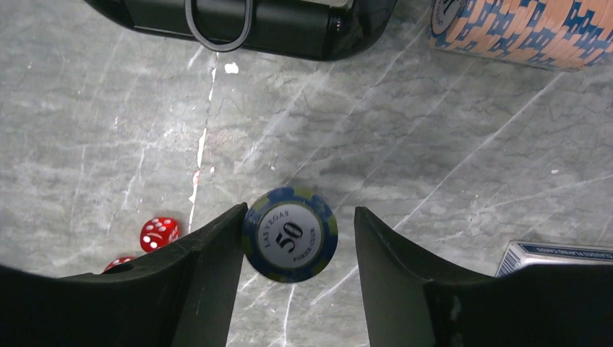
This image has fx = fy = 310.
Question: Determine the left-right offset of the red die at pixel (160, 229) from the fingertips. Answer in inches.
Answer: 3.4 inches left to line up with the red die at pixel (160, 229).

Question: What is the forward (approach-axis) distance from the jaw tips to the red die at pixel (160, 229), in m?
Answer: 0.015 meters in the pointing direction.

